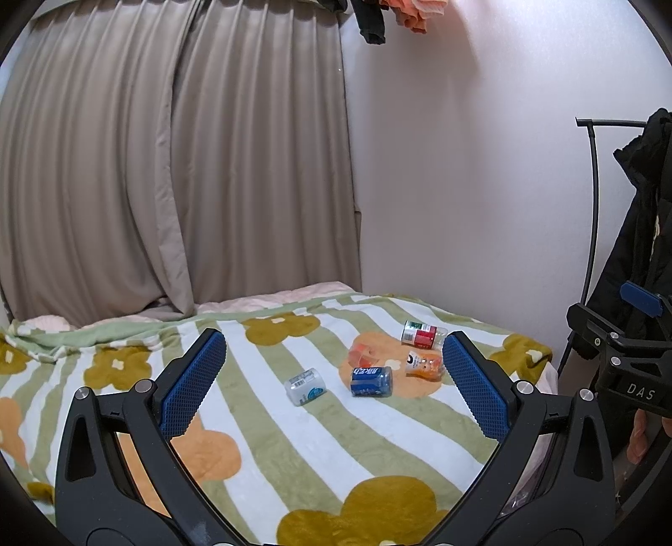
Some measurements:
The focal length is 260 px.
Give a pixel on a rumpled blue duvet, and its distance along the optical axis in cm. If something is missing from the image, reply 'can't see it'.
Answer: can't see it
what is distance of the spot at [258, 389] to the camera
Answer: Roughly 49.8 cm.
